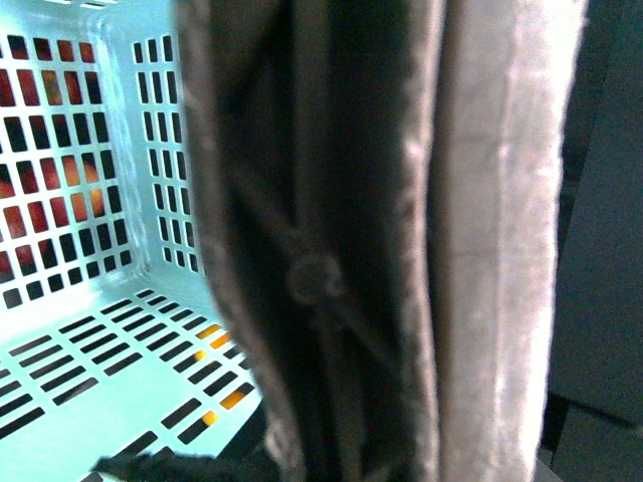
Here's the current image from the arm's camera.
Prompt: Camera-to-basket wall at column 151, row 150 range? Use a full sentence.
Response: The basket wall at column 151, row 150 has a depth from the camera of 11.8 in.

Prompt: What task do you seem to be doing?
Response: Probably picking from or placing into a plastic crate

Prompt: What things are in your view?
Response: A suction-cup-like gripper part, a slotted crate, red and orange items behind it, and a dark panel

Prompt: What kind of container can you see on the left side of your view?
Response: A pale mint-green slotted plastic crate

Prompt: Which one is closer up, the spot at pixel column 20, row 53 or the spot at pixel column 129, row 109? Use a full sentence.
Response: Between the spot at pixel column 20, row 53 and the spot at pixel column 129, row 109, the lens is nearest to the spot at pixel column 20, row 53.

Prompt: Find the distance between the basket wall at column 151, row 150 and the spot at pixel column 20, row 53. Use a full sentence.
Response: A straight line from the basket wall at column 151, row 150 to the spot at pixel column 20, row 53 would be 3.6 in long.

